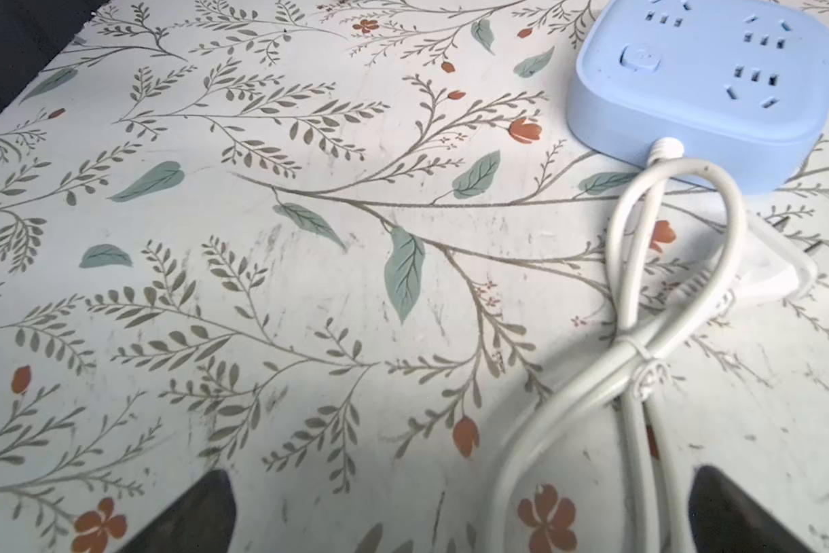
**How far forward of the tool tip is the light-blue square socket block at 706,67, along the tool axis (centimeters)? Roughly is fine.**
around 13 centimeters

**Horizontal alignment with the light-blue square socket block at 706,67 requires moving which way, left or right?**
right

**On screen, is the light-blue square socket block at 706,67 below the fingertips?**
no

